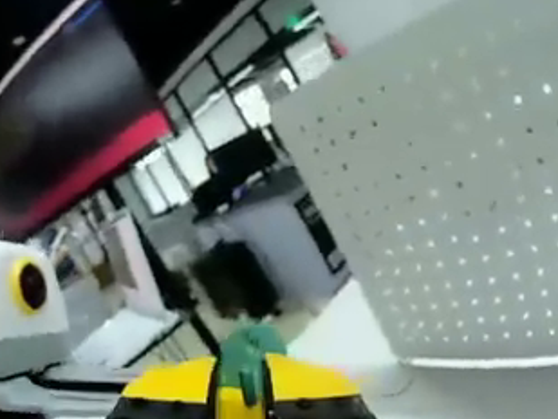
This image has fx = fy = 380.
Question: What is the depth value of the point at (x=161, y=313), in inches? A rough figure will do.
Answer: It's 30in away.

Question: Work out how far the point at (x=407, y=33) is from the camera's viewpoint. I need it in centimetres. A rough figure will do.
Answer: I'd estimate 27cm.

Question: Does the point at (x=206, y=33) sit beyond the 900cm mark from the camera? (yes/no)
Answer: No.

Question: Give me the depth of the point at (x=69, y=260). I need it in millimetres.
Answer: 4215mm.

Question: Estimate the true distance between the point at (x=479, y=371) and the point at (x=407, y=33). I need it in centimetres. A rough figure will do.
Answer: Roughly 37cm.

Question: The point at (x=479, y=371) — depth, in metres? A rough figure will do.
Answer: 0.38m from the camera.

